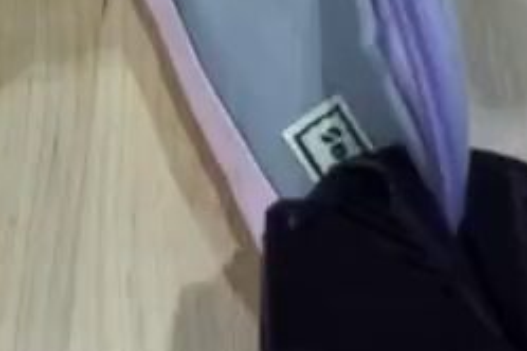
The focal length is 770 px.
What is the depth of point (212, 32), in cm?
21.5
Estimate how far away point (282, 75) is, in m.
0.20
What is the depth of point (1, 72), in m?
0.27
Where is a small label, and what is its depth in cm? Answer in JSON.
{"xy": [326, 138], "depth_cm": 20.0}
